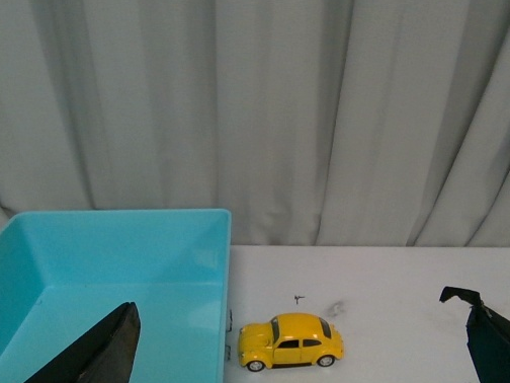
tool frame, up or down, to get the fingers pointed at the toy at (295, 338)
down
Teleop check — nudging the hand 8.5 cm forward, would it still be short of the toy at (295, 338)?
yes
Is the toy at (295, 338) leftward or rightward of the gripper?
right
